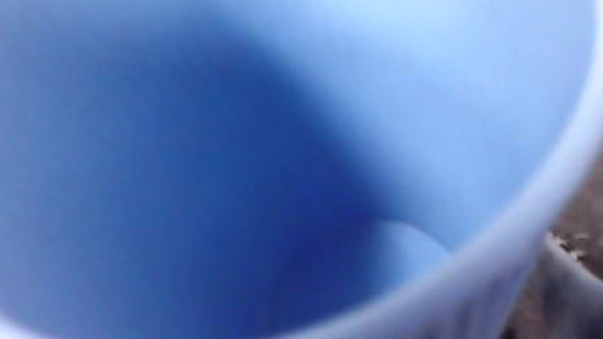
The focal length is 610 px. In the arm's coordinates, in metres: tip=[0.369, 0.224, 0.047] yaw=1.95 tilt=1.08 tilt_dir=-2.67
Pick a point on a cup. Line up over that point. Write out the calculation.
Cup: pixel (244, 136)
Going straight down, the gripper lands at: (338, 303)
Gap right in the image ≈ -0.015 m
Gap up in the image ≈ 0.018 m
Image right, in the arm's axes = (cos(yaw), sin(yaw)) = (cos(1.95), sin(1.95)) = (-0.370, 0.929)
Image up, in the arm's axes = (-sin(yaw), cos(yaw)) = (-0.929, -0.370)
Move = gap right * image right + gap up * image up = -0.015 * (-0.370, 0.929) + 0.018 * (-0.929, -0.370) = (-0.011, -0.021) m
Goal = tip + move = (0.369, 0.224) + (-0.011, -0.021) = (0.358, 0.203) m
Distance to move = sqrt((-0.011)^2 + (-0.021)^2) = 0.024 m
Lined up before moving (within 0.02 m)? 0.024 >= 0.02, so no
